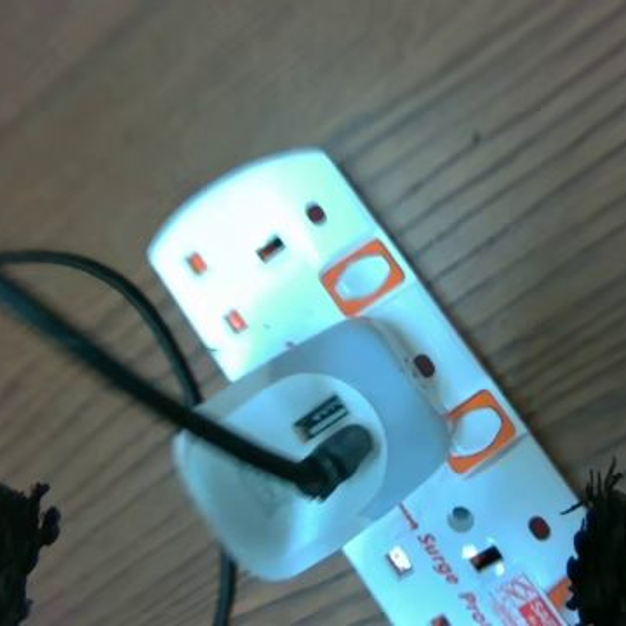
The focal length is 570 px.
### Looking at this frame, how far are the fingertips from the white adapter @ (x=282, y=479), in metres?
0.009 metres.

